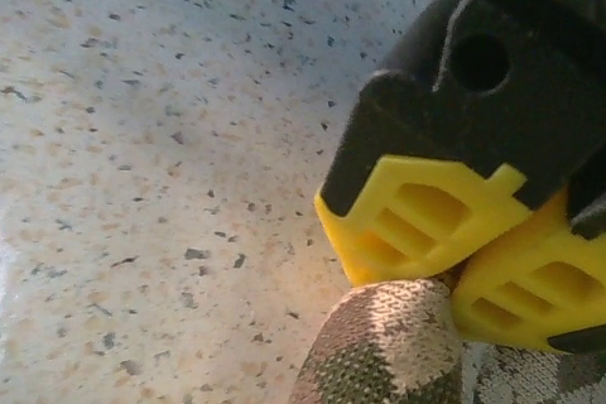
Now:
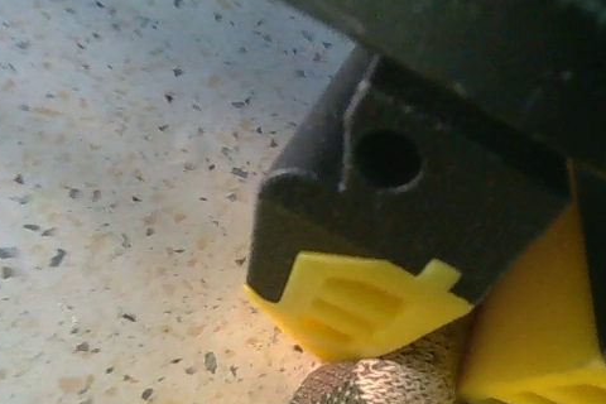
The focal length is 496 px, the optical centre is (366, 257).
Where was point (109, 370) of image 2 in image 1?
[278, 358]
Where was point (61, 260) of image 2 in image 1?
[242, 263]
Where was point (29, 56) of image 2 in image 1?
[218, 90]
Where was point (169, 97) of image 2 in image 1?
[325, 126]
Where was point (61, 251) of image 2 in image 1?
[242, 255]
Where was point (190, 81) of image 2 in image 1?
[341, 112]
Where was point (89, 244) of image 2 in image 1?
[263, 250]
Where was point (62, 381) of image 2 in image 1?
[243, 365]
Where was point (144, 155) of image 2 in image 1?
[305, 176]
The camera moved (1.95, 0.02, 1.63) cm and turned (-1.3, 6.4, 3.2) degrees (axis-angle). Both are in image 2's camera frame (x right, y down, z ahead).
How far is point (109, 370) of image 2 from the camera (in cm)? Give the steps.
Same point in image 1: (278, 358)
Lens distortion: small
Corrected for the turn = (278, 358) rotated by (1.3, -6.4, -3.2) degrees = (226, 355)
Disparity in x = 226 - 109 = 117 px
Pixels from centre = 226 - 366 = -140 px
Depth = (focal length * move right - pixels from centre * move ahead) / disparity = (496 * 1.95 - (-140) * 1.63) / 117 = (967.2 - (-228.2)) / 117 = 1195.4 / 117 = 10.2 cm
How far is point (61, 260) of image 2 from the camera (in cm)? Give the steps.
Same point in image 1: (242, 263)
Lens distortion: small
Corrected for the turn = (242, 263) rotated by (1.3, -6.4, -3.2) degrees = (181, 260)
Disparity in x = 181 - 61 = 120 px
Pixels from centre = 181 - 366 = -185 px
Depth = (focal length * move right - pixels from centre * move ahead) / disparity = (496 * 1.95 - (-185) * 1.63) / 120 = (967.2 - (-301.55)) / 120 = 1268.75 / 120 = 10.6 cm
